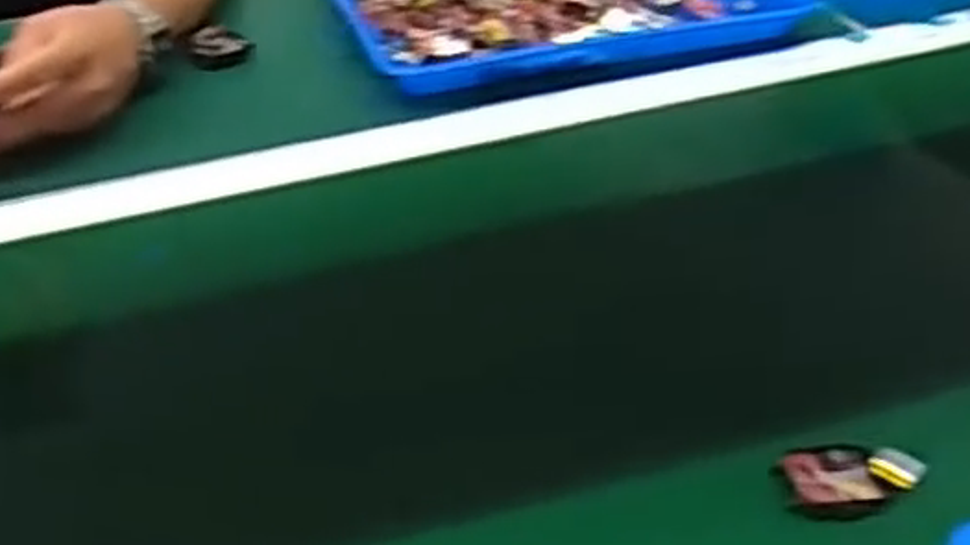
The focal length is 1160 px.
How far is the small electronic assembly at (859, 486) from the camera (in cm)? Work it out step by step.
Opposite edges: (774, 470), (927, 470)
True span ≈ 6.9 cm
Span in pixels = 927 - 774 = 153 px
Distance from the camera = focal length * true span / span in pixels = 1160 * 6.9 / 153 = 52.3 cm
